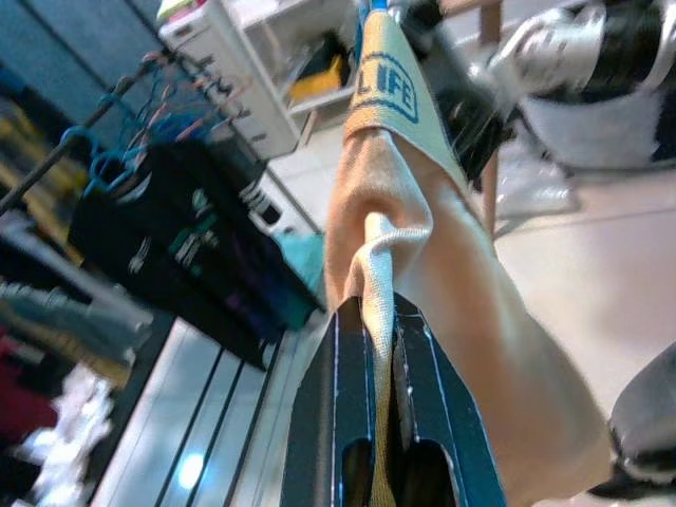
How far off is point [376, 315] from whoever took this picture (cm)?
8 cm
Point [223, 221] or point [470, 451], farther from camera?
Point [223, 221]
Compute the depth of point [7, 310] in camera coordinates. Give it in cm.
67 cm
How far apart are point [201, 241] and point [388, 331] in real space, point to point (cm)?
94 cm
Depth comparison between point [71, 154] and point [388, 331]: which is farther?
Point [71, 154]
the depth at point [201, 241] (cm)?
97 cm
